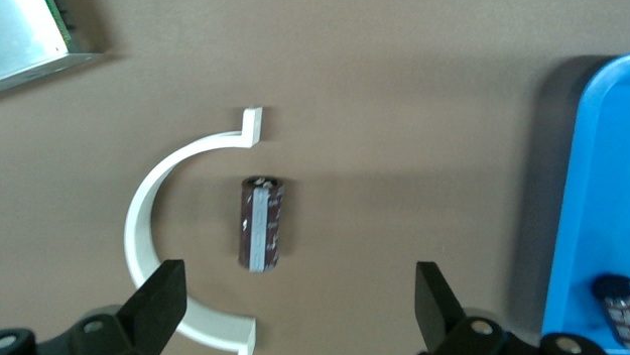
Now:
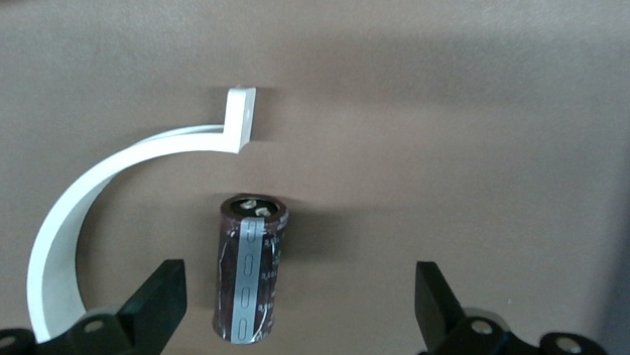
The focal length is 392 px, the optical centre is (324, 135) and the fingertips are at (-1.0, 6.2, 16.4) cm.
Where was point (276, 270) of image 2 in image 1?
[278, 221]
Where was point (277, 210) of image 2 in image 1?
[277, 183]
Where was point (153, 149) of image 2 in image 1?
[198, 148]
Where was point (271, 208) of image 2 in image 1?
[273, 182]
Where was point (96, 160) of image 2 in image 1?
[163, 157]
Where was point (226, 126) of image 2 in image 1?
[243, 132]
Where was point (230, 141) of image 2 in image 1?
[246, 141]
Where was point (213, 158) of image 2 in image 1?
[236, 151]
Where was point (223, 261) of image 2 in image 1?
[243, 217]
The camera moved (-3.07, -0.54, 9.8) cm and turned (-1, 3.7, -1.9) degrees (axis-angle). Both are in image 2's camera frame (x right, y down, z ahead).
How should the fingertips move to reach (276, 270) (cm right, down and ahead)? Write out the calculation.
In image 1: (278, 221)
Lens distortion: small
Corrected for the turn = (278, 221) rotated by (1, -3.7, 1.9) degrees = (250, 213)
Disparity in y = 213 - 270 = -57 px
Pixels from centre = 213 - 135 = 78 px
Depth = (focal length * move down - pixels from centre * move ahead) / disparity = (392 * (-0.54) - 78 * 9.8) / (-57) = (-211.68 - 764.4) / (-57) = -976.08 / (-57) = 17.1 cm
Right of the camera = (x - centre x) * depth / focal length = (276 - 324) * 17.1 / 392 = -2.1 cm
Down from the camera = (y - centre y) * depth / focal length = (270 - 135) * 17.1 / 392 = 5.9 cm
From the fingertips = (right, down, depth) - fingertips = (-2.1, 5.9, 17.1) - (-1.0, 6.2, 16.4) = (-1.1, -0.3, 0.7) cm
Between the fingers? maybe
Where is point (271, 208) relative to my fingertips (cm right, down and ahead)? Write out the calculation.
In image 1: (273, 182)
Lens distortion: small
Corrected for the turn = (273, 182) rotated by (1, -3.7, 1.9) degrees = (246, 173)
Disparity in y = 173 - 208 = -35 px
Pixels from centre = 173 - 135 = 38 px
Depth = (focal length * move down - pixels from centre * move ahead) / disparity = (392 * (-0.54) - 38 * 9.8) / (-35) = (-211.68 - 372.4) / (-35) = -584.08 / (-35) = 16.7 cm
Right of the camera = (x - centre x) * depth / focal length = (271 - 324) * 16.7 / 392 = -2.3 cm
Down from the camera = (y - centre y) * depth / focal length = (208 - 135) * 16.7 / 392 = 3.1 cm
From the fingertips = (right, down, depth) - fingertips = (-2.3, 3.1, 16.7) - (-1.0, 6.2, 16.4) = (-1.3, -3.1, 0.3) cm
Between the fingers? no
